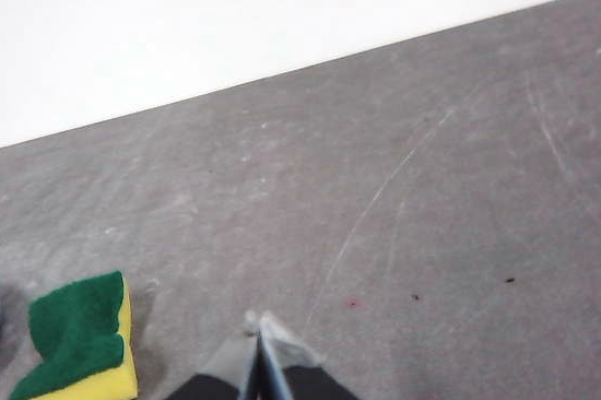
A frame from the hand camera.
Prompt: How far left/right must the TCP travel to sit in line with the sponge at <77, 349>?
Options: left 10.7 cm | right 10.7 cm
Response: left 10.7 cm

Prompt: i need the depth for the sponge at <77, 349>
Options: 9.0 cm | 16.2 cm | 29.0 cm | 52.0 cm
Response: 29.0 cm

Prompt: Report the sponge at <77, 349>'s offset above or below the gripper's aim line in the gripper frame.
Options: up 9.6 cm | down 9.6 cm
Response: down 9.6 cm

